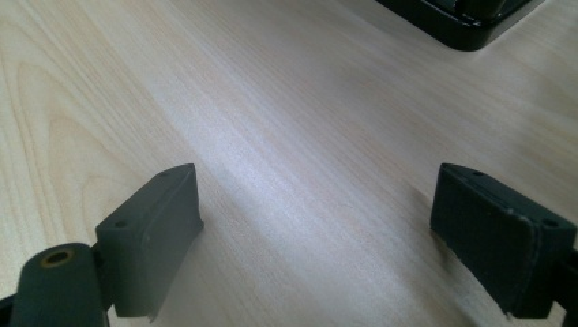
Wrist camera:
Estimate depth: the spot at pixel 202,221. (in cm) 10.2 centimeters
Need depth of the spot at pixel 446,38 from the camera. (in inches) 5.6 inches
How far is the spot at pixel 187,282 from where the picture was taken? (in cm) 9.3 centimeters
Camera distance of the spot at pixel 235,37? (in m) 0.148 meters
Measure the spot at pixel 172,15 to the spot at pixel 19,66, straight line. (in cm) 7.5 centimeters
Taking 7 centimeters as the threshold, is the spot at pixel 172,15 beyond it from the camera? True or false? true
